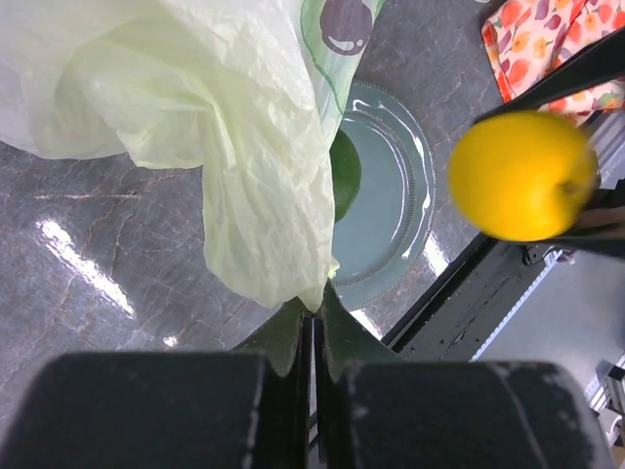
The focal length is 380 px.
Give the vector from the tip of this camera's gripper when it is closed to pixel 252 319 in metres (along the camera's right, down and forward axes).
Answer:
(-0.060, 0.059, 0.209)

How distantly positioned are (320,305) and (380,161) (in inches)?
11.41

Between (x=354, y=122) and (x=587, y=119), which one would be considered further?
(x=587, y=119)

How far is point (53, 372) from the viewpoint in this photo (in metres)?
0.033

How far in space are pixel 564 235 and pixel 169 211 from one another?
275 mm

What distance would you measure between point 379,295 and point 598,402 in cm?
71.4

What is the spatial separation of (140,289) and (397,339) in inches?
12.05

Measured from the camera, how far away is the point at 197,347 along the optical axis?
33.7 centimetres

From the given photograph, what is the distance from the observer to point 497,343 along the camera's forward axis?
1.850 feet

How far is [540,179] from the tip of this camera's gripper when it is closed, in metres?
0.141

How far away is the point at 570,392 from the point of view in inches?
1.27

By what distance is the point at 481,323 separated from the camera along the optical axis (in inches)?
20.99

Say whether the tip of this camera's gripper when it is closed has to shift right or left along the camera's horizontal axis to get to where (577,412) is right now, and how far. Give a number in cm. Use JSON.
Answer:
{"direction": "right", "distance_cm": 2.3}

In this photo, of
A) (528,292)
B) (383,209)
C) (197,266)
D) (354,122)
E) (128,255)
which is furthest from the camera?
(528,292)

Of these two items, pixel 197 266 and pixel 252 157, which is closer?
pixel 252 157

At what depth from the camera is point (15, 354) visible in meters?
0.270

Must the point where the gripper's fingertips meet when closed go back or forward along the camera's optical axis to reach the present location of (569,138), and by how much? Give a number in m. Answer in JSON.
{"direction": "forward", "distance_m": 0.055}

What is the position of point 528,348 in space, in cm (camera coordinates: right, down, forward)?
(34.0, 18.2, 61.2)

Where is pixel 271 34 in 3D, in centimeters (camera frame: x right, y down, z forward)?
(-1.5, -6.3, 12.0)

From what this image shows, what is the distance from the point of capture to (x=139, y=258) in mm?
298

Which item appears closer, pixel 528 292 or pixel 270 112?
pixel 270 112

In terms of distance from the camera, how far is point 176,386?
1.26 inches

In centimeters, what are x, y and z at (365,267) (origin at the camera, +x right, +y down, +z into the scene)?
(5.0, 3.3, 39.9)

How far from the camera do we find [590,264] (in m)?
0.657

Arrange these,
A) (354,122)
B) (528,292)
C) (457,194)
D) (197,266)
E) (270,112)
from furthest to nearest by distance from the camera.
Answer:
(528,292), (354,122), (197,266), (457,194), (270,112)

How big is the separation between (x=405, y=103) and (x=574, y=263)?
45.1 centimetres

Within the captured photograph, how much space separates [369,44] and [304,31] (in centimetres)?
25.0
